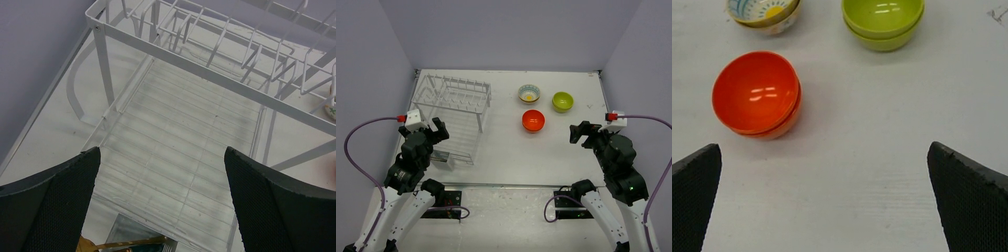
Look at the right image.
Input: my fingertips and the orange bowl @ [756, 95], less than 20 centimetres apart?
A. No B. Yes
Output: A. No
